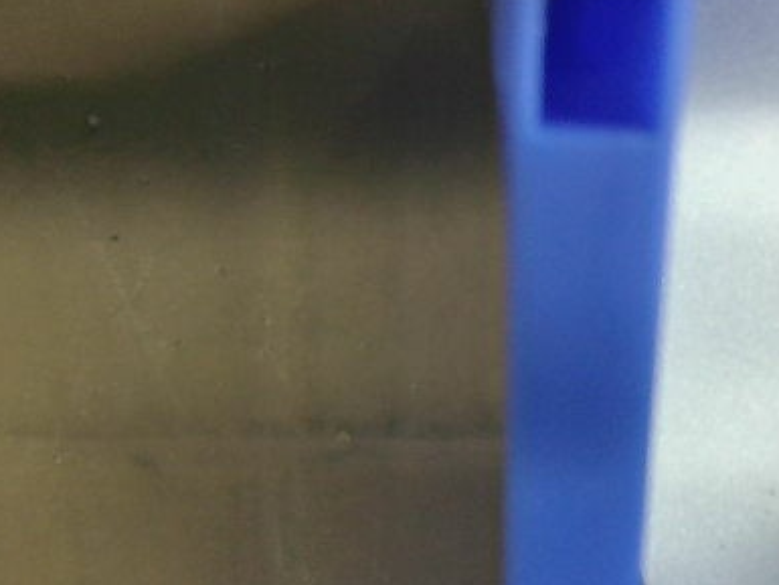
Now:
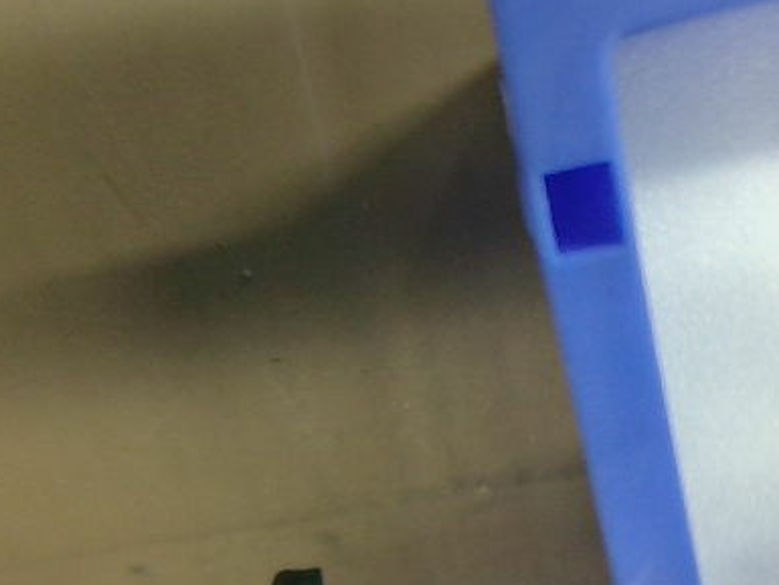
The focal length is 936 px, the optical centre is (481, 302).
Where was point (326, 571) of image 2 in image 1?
[135, 499]
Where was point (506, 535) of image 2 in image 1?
[366, 497]
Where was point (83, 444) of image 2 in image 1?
out of view
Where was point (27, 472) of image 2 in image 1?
out of view
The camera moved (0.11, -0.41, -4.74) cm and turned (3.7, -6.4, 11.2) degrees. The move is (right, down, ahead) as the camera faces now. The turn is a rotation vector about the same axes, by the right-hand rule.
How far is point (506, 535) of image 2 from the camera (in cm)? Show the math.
Same point in image 1: (366, 497)
Lens distortion: small
With the camera's turn undone = (366, 497) rotated by (-3.7, 6.4, -11.2) degrees = (516, 568)
Disparity in y = 568 − 535 = 33 px
Pixels from centre = 568 − 302 = 266 px
Depth = (focal length × move down − pixels from centre × move ahead) ÷ disparity = (936 × (-0.41) − 266 × (-4.74)) ÷ 33 = (-383.76 − (-1260.84)) ÷ 33 = 877.08 ÷ 33 = 26.6 cm
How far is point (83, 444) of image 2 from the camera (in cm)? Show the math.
Same point in image 1: out of view, so can't triangulate
Depth by eye ≈ 25.2 cm
